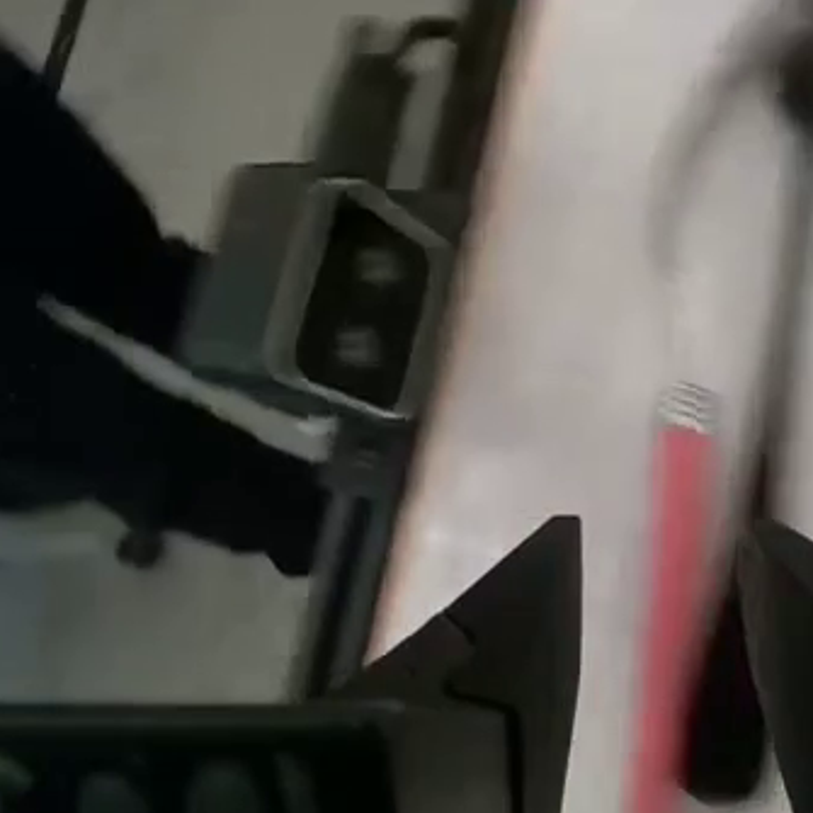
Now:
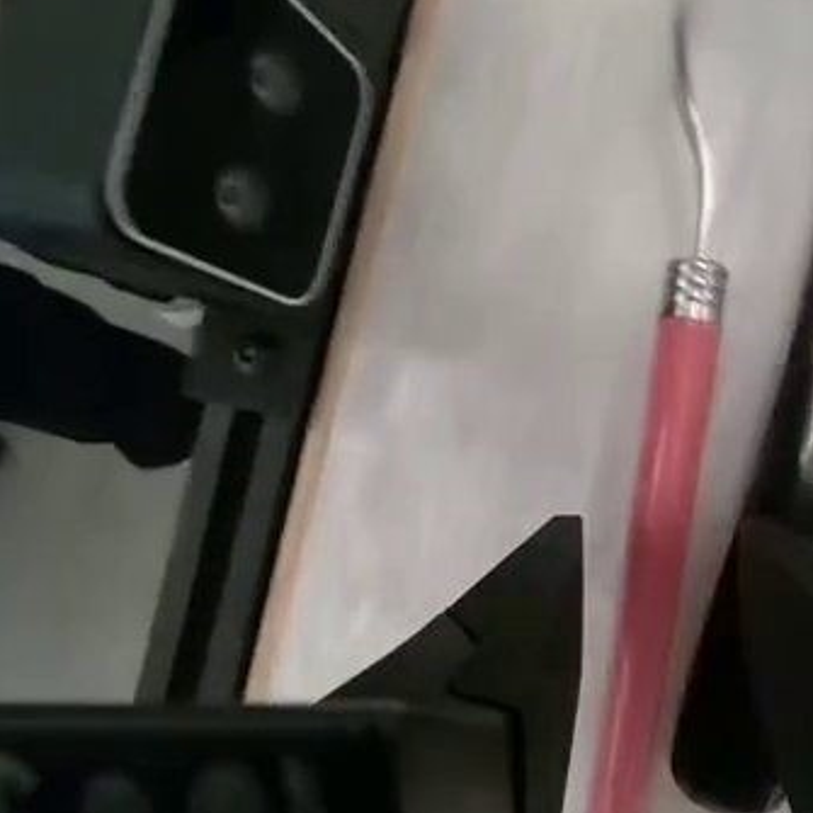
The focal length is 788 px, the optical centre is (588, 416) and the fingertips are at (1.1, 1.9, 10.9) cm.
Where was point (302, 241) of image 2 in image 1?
[397, 372]
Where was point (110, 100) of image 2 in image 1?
[274, 291]
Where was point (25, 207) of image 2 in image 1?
[224, 361]
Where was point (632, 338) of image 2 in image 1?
[640, 447]
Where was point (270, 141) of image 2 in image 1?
[381, 307]
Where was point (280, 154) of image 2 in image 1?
[383, 313]
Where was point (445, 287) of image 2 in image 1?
[501, 405]
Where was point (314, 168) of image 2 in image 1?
[407, 321]
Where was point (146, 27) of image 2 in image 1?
[296, 244]
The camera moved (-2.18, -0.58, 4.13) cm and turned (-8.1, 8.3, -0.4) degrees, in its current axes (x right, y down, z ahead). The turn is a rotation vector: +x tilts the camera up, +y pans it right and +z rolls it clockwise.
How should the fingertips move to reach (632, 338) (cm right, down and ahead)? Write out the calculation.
In image 1: (640, 447)
Lens distortion: small
With the camera's turn undone = (640, 447) rotated by (8.1, -8.3, 0.4) degrees = (526, 335)
Disparity in x = 526 - 632 = -106 px
Pixels from centre = 526 - 588 = -62 px
Depth = (focal length · move right - pixels from centre · move ahead) / disparity = (788 · (-2.18) - (-62) · 4.13) / (-106) = (-1717.84 - (-256.06)) / (-106) = -1461.78 / (-106) = 13.8 cm
Right of the camera = (x - centre x) · depth / focal length = (632 - 588) · 13.8 / 788 = 0.8 cm
Down from the camera = (y - centre y) · depth / focal length = (338 - 416) · 13.8 / 788 = -1.4 cm
From the fingertips = (right, down, depth) - fingertips = (0.8, -1.4, 13.8) - (1.1, 1.9, 10.9) = (-0.3, -3.3, 2.9) cm
If I closed now, would that point be between the fingertips? no
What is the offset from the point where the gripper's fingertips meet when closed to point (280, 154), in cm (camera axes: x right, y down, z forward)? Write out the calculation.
In image 1: (383, 313)
Lens distortion: small, but the shift is too small to rely on once the turn is undone
Depth by eye ≈ 11.7 cm
Right of the camera = (x - centre x) · depth / focal length = (280 - 588) · 11.7 / 788 = -4.6 cm
Down from the camera = (y - centre y) · depth / focal length = (154 - 416) · 11.7 / 788 = -3.9 cm
From the fingertips = (right, down, depth) - fingertips = (-4.6, -3.9, 11.7) - (1.1, 1.9, 10.9) = (-5.7, -5.8, 0.8) cm
If I closed now, would that point be between the fingertips? no
